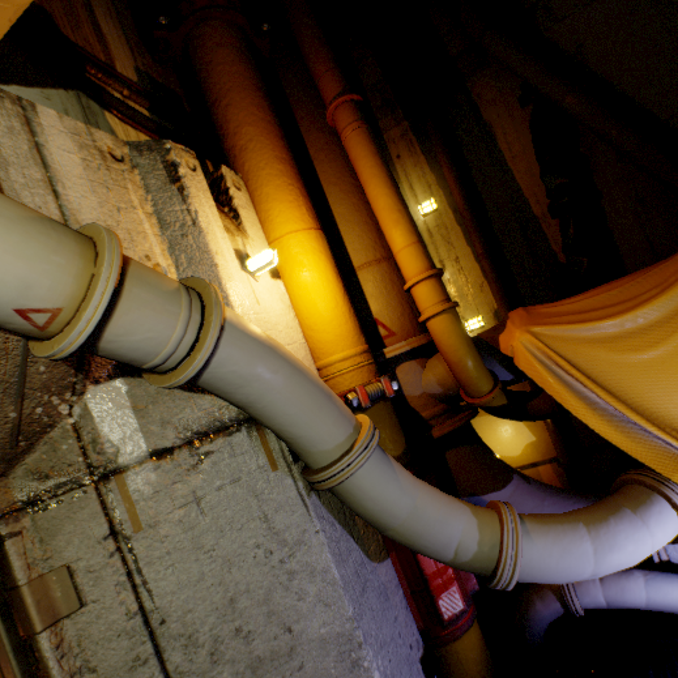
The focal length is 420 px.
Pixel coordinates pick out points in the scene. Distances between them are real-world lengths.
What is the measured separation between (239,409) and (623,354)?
2542 mm

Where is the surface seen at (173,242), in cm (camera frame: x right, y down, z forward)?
(-85, -49, 227)

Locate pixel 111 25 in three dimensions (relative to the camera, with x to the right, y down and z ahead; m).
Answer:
(-1.55, -2.15, 3.14)

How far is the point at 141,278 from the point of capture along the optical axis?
4.85 ft

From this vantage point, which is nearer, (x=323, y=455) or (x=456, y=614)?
(x=323, y=455)

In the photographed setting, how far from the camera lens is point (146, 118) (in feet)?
9.73

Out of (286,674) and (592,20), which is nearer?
(286,674)

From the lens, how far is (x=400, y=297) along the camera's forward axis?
363cm

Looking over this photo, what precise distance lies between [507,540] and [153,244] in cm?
236

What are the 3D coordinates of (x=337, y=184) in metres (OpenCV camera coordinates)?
(0.00, -1.32, 3.71)

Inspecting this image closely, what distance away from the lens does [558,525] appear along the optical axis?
2208mm

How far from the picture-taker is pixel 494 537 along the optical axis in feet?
7.03

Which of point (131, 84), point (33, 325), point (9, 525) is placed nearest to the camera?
point (33, 325)

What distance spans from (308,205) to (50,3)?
1829 millimetres

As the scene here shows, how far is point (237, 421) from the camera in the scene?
2.15m

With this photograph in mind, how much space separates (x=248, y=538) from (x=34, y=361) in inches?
47.1

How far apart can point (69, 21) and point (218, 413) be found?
8.52 ft

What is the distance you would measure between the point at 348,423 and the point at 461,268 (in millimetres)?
2955

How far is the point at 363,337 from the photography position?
10.0 ft

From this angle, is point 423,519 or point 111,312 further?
point 423,519

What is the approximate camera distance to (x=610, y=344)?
279 centimetres

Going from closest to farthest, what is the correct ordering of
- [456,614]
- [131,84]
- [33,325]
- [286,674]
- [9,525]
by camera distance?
[33,325] < [9,525] < [286,674] < [456,614] < [131,84]

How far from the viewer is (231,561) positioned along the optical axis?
1967mm
